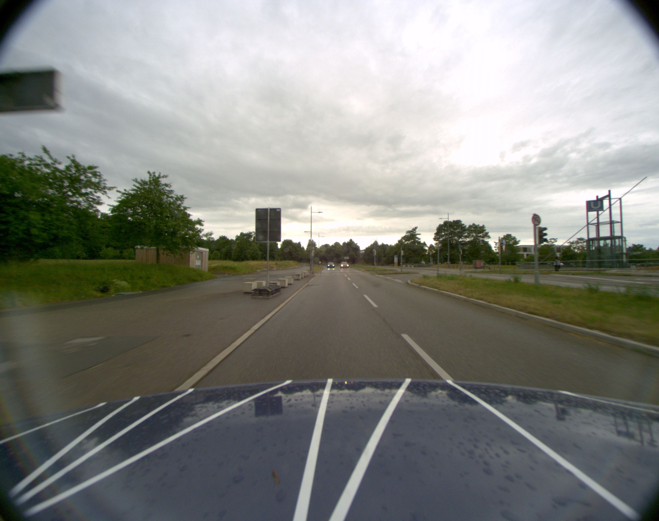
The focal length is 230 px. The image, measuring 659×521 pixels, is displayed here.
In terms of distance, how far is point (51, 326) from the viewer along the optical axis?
19.4 ft

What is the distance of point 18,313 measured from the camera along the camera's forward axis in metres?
7.15

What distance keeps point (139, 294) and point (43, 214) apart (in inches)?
214

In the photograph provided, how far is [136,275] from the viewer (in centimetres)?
1297

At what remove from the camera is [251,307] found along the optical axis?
8.59 meters

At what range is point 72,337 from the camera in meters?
5.09

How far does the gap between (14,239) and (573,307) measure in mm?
20281

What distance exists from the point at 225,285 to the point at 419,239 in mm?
59756

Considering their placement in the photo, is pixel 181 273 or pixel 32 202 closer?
pixel 32 202

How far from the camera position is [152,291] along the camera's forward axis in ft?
41.3

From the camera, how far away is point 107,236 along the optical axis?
1484 cm

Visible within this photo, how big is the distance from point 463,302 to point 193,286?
48.8 ft

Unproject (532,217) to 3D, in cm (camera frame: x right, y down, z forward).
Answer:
(986, -220, 1132)

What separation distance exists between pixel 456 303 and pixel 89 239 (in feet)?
63.8

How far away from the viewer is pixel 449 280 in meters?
15.2

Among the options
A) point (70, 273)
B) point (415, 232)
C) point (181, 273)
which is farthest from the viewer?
point (415, 232)

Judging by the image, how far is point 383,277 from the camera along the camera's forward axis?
2323 cm

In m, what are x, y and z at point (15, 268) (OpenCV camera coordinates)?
(-14.23, 0.24, 10.44)

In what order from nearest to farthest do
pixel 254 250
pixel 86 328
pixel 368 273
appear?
1. pixel 86 328
2. pixel 368 273
3. pixel 254 250

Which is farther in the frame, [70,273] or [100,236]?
[100,236]

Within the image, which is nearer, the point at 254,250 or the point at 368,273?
the point at 368,273

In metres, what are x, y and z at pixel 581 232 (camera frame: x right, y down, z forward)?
(38.41, -4.74, 35.52)

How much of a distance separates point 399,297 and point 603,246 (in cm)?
4299
